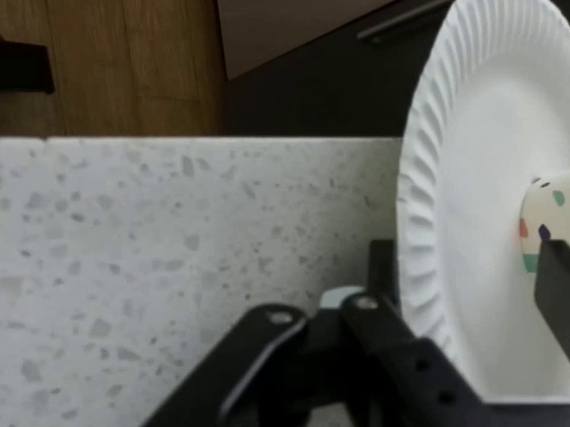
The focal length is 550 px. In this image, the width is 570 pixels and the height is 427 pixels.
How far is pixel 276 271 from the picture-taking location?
0.148m

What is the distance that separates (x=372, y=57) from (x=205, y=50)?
459mm

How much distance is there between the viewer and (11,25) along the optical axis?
3.051 ft

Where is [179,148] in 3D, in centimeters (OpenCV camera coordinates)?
(-2.4, -1.5, 13.5)

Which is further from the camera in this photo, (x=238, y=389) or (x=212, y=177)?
(x=212, y=177)

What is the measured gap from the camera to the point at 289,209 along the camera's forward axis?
0.153 metres

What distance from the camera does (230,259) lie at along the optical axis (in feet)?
0.459

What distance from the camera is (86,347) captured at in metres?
0.117

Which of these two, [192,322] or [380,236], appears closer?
[192,322]

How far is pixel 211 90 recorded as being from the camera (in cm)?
114.2

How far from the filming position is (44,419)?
0.364 ft

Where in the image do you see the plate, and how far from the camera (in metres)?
(495, 111), 0.216 metres

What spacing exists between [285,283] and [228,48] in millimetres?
1000

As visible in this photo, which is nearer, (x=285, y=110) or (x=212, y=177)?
(x=212, y=177)

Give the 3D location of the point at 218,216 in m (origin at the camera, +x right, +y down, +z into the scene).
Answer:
(-0.016, 0.001, 0.139)

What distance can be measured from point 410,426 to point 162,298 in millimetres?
66

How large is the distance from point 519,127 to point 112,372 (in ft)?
0.612

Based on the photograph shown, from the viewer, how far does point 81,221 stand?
0.119 metres
